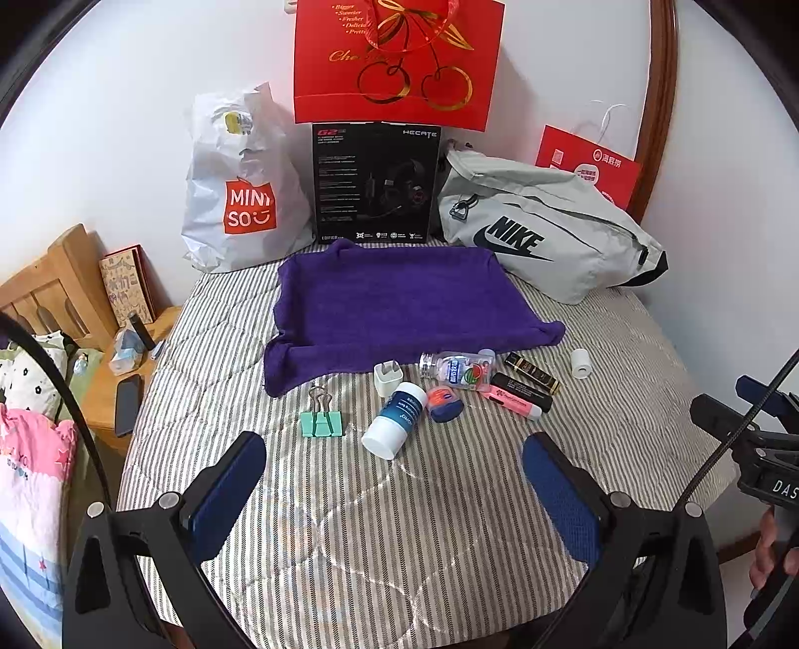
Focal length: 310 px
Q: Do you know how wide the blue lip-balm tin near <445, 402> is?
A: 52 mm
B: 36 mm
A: B: 36 mm
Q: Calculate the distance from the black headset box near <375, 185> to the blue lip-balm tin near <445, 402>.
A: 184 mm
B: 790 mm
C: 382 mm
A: C: 382 mm
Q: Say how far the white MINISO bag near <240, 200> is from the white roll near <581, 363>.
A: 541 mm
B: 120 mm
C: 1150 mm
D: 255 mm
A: A: 541 mm
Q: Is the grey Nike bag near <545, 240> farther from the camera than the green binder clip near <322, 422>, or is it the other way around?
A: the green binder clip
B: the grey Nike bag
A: B: the grey Nike bag
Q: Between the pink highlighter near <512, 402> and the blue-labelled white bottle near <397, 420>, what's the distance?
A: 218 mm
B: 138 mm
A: B: 138 mm
